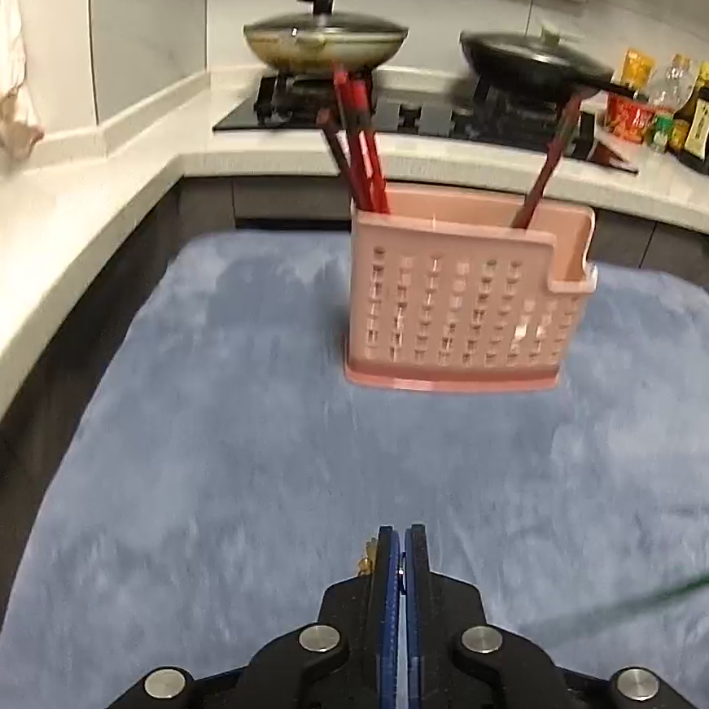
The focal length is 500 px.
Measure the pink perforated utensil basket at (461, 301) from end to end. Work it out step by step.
Actual span ≈ 16.2 cm
Opposite edges: (467, 391), (477, 191)
Span in the image = √((477 − 467)² + (391 − 191)²) = 200 px
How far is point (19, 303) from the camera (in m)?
0.35
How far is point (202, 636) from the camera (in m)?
0.26
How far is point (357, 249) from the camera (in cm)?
32.4
